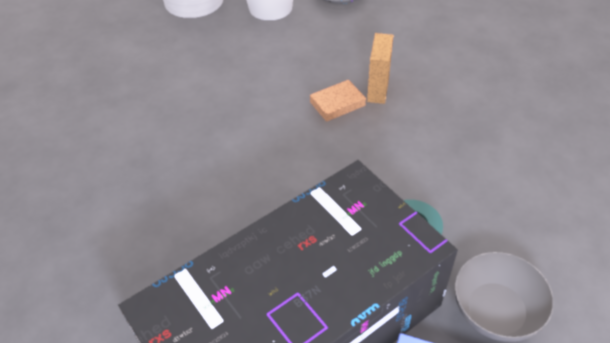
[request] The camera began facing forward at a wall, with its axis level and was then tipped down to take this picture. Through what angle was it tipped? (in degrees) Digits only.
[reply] 49
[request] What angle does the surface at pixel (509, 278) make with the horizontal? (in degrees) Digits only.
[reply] 47
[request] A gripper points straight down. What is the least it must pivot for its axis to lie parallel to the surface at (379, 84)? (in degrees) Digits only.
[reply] 0
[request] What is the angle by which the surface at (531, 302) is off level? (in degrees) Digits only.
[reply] 46
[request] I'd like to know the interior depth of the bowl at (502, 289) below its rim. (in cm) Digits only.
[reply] 2.9
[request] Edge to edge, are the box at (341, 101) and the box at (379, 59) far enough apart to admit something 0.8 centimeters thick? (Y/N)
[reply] N
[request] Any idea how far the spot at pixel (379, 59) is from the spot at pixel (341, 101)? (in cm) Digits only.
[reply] 7.2
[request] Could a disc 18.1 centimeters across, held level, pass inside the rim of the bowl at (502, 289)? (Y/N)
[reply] N
